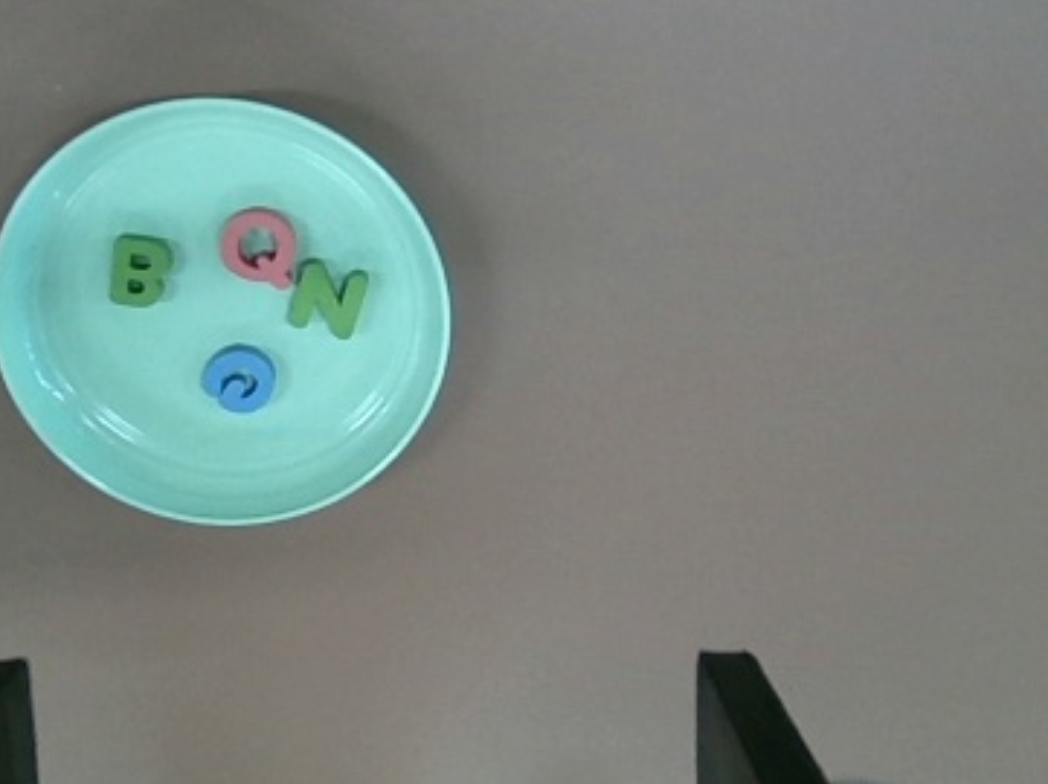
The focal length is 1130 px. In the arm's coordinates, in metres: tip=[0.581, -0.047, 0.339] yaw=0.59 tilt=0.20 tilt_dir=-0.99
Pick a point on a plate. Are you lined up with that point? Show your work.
Plate: at (222, 303)
Spot straight below the gripper: (406, 155)
Gap right in the image ≈ -0.084 m
Gap up in the image ≈ -0.066 m
Image right, in the arm's axes = (cos(yaw), sin(yaw)) = (cos(0.59), sin(0.59)) = (0.831, 0.556)
Image up, in the arm's axes = (-sin(yaw), cos(yaw)) = (-0.556, 0.831)
Move = gap right × image right + gap up × image up = -0.084 × (0.831, 0.556) + (-0.066) × (-0.556, 0.831) = (-0.033, -0.102) m
New position = tip + move = (0.581, -0.047) + (-0.033, -0.102) = (0.548, -0.149) m
Distance to move = √((-0.033)² + (-0.102)²) = 0.107 m
Lined up (within 0.02 m)? 0.107 ≥ 0.02, so no
